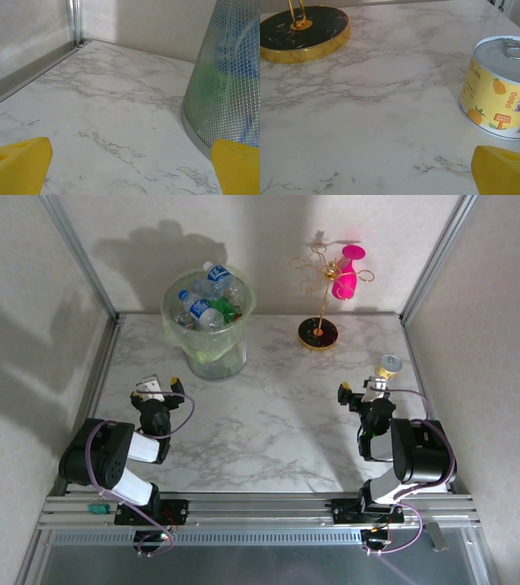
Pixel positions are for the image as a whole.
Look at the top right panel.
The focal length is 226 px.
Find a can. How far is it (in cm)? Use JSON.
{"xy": [506, 85], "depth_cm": 17.1}
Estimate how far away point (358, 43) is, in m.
0.34
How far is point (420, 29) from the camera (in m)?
0.36
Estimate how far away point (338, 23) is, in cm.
35.4
